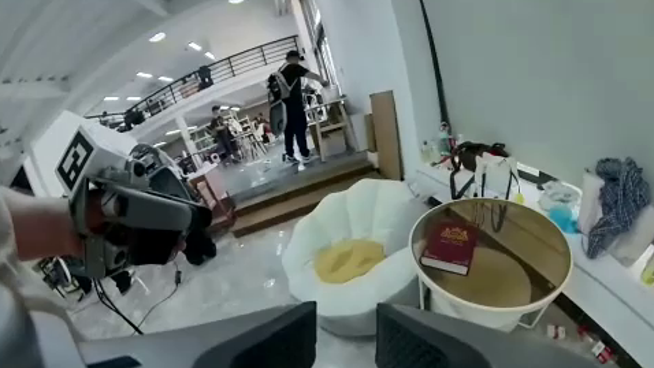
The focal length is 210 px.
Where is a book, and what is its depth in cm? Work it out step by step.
Location: (452, 241)
Edges: (427, 240), (473, 251)
Size in pixels = √((473 - 427)² + (251 - 240)²) = 47 px
True size ≈ 15.6 cm
Distance = focal length · true size / size in pixels = 210 · 15.6 / 47 = 69.7 cm
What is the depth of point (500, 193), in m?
0.986
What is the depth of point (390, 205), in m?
1.179
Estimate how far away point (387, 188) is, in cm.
124.0
